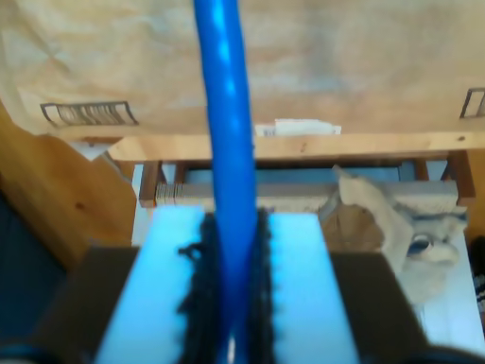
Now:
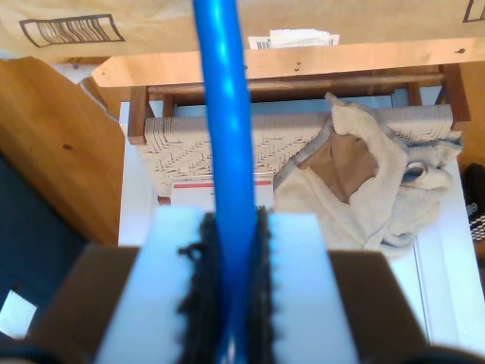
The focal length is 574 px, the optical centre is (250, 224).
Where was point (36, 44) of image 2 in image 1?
[55, 125]
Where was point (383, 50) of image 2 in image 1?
[385, 136]
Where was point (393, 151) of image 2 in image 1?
[399, 223]
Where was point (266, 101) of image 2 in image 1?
[273, 173]
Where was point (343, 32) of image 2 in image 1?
[345, 124]
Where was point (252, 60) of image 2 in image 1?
[259, 143]
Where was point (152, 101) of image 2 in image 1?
[165, 165]
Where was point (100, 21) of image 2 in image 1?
[117, 107]
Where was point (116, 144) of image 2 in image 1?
[128, 207]
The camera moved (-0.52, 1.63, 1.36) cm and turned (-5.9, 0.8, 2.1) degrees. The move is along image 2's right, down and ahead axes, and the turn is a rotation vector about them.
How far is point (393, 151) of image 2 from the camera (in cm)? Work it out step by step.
In image 1: (399, 223)
Lens distortion: small
Without the rotation = (399, 223) rotated by (5.9, -0.8, -2.1) degrees = (390, 158)
Parallax in y = 158 - 151 = 7 px, too small to triangulate
Estimated depth ≈ 144.9 cm
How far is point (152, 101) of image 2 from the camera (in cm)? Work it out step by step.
In image 1: (165, 165)
Lens distortion: small
Without the rotation = (165, 165) rotated by (5.9, -0.8, -2.1) degrees = (152, 108)
Parallax in y = 108 - 101 = 7 px, too small to triangulate
Estimated depth ≈ 178.9 cm
